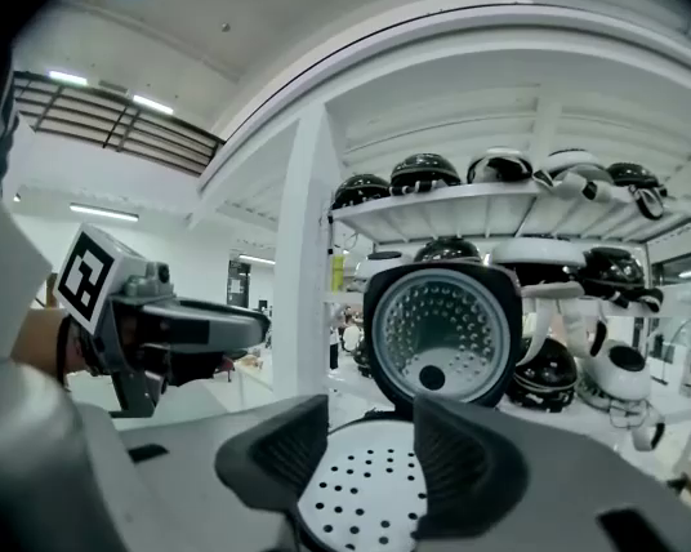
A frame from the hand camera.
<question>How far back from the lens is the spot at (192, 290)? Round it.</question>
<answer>332 cm.</answer>
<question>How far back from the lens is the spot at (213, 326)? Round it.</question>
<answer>13 cm.</answer>
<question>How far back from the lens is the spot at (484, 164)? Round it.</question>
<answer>58 cm.</answer>
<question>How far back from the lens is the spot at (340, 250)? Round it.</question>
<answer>99 cm.</answer>
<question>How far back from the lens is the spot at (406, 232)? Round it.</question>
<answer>118 cm.</answer>
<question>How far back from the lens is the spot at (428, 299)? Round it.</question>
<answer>29 cm.</answer>
